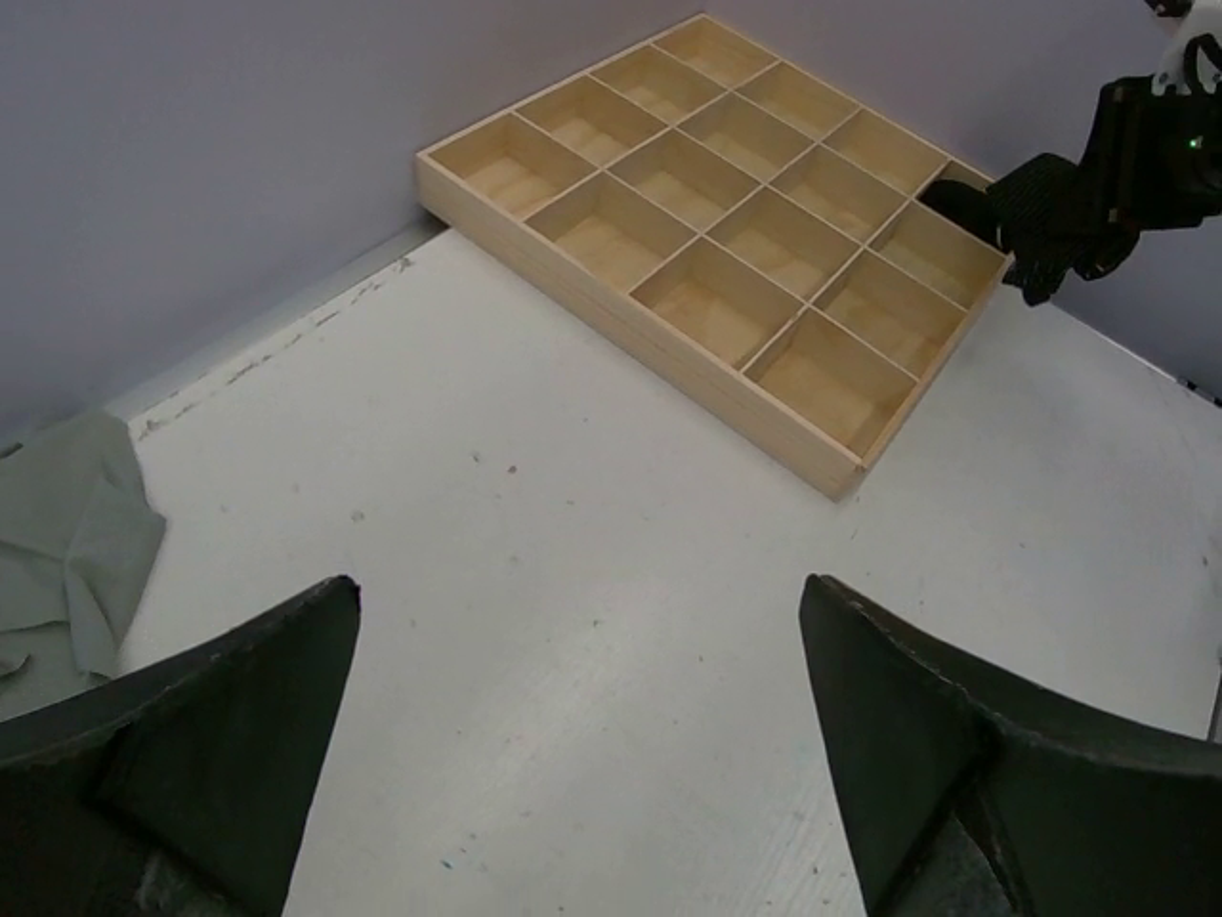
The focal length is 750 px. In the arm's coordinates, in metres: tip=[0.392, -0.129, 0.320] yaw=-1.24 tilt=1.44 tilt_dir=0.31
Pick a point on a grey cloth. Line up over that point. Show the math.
Grey cloth: pixel (83, 533)
Going straight down, the gripper lands at: (514, 827)
Gap right in the image ≈ -0.265 m
Gap up in the image ≈ 0.147 m
Image right, in the arm's axes = (cos(yaw), sin(yaw)) = (cos(-1.24), sin(-1.24)) = (0.325, -0.946)
Image up, in the arm's axes = (-sin(yaw), cos(yaw)) = (0.946, 0.325)
Move = gap right * image right + gap up * image up = -0.265 * (0.325, -0.946) + 0.147 * (0.946, 0.325) = (0.053, 0.298) m
Target = tip + move = (0.392, -0.129) + (0.053, 0.298) = (0.445, 0.169) m
Distance to move = sqrt(0.053^2 + 0.298^2) = 0.303 m
Lined up before moving (within 0.02 m)? 0.303 >= 0.02, so no
